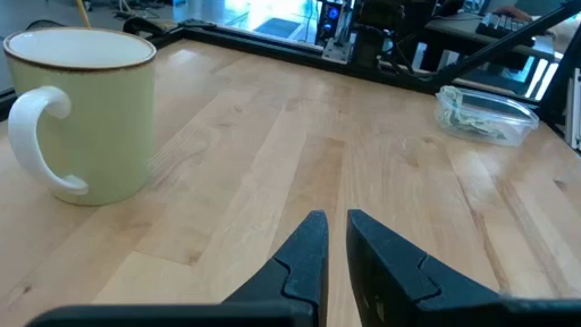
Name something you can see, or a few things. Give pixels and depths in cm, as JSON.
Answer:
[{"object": "packets", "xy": [468, 118], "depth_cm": 55.4}, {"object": "white mug", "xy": [87, 114], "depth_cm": 25.6}]

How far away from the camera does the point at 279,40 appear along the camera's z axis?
815mm

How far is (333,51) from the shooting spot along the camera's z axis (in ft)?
2.54

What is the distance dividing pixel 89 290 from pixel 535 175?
0.54m

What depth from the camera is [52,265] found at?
254 mm

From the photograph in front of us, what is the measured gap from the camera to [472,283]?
0.06m

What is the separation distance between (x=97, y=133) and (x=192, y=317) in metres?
0.27

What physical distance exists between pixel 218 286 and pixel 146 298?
0.05 metres

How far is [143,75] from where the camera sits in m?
0.27

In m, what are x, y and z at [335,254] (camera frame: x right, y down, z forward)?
(0.037, 0.076, 0.305)

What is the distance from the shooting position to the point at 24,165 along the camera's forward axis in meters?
0.23

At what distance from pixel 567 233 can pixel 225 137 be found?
0.40 meters

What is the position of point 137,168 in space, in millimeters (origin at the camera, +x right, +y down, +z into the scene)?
(-129, 4, 315)

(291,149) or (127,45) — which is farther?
(291,149)

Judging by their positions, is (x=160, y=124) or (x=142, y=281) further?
(x=160, y=124)

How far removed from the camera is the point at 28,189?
0.31 m

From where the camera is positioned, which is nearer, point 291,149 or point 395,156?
point 291,149

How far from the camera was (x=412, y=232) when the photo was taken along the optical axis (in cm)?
34.8
